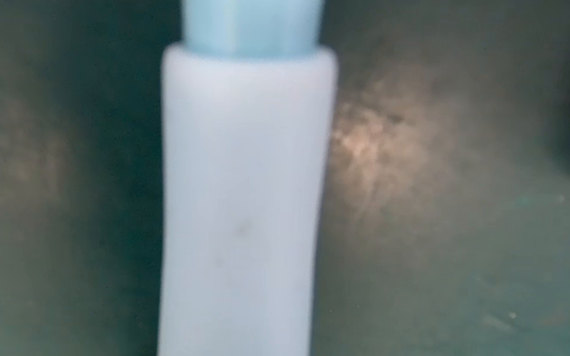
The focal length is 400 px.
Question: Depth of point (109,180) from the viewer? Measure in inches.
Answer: 2.3

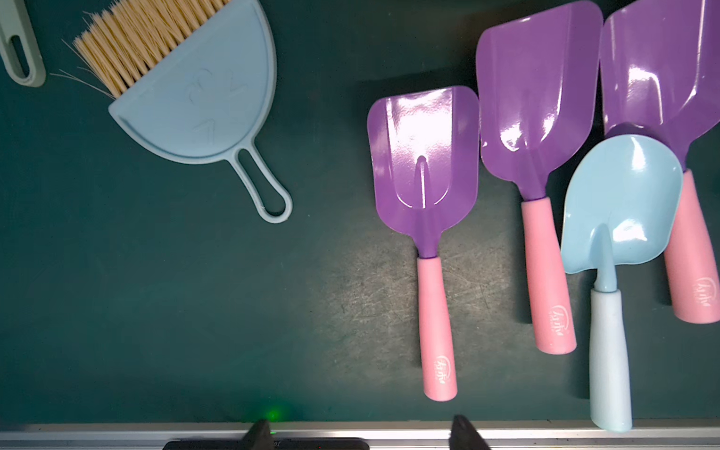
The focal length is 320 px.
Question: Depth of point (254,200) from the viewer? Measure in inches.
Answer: 9.1

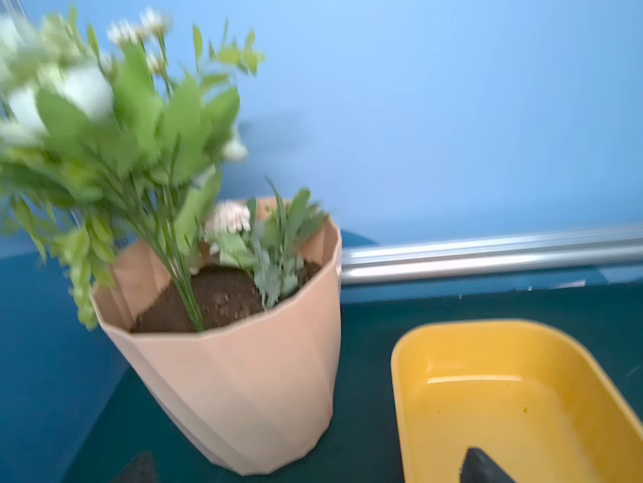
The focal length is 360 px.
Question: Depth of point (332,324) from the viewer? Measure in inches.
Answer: 10.7

